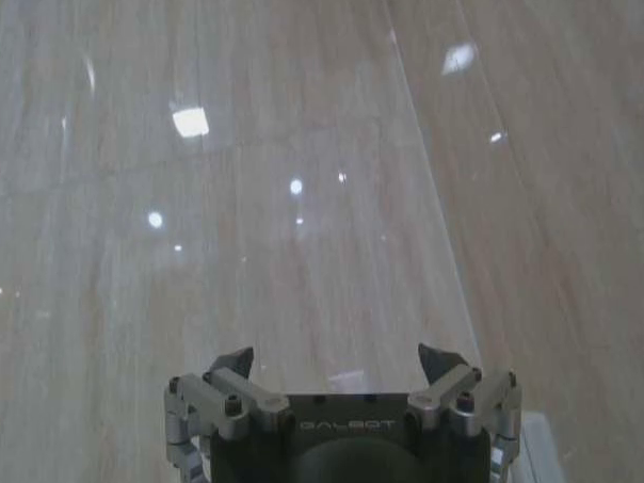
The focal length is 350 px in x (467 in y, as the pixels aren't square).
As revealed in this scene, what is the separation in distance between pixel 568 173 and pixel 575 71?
0.068 meters

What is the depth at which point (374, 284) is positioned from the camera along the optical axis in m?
0.588

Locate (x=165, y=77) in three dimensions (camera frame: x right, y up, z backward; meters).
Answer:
(-0.348, 0.273, -0.770)

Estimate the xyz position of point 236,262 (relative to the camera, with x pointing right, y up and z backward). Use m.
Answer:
(-0.152, -0.029, -0.607)

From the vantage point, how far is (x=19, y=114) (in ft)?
2.421

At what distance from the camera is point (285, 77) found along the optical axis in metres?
0.758

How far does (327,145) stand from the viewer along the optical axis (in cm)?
69.1

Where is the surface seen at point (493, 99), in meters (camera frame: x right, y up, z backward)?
(0.213, 0.132, -0.429)

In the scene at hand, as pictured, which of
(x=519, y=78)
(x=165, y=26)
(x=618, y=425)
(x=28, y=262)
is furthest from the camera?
(x=165, y=26)

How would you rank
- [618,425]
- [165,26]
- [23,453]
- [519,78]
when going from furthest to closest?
[165,26], [23,453], [519,78], [618,425]

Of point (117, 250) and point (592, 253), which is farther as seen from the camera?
point (117, 250)

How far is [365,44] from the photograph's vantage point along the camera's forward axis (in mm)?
785

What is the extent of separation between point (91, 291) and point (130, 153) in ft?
0.738

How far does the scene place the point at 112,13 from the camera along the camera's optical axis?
84.6 centimetres

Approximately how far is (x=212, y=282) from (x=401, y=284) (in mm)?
325

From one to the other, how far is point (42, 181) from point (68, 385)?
32.8 centimetres

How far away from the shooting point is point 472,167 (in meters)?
0.500

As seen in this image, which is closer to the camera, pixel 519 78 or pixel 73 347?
pixel 519 78

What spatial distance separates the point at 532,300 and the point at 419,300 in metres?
0.197

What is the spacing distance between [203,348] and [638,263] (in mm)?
540

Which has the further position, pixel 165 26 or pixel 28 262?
pixel 165 26

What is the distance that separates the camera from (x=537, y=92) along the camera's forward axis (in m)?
0.351

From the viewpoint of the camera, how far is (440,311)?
568 mm
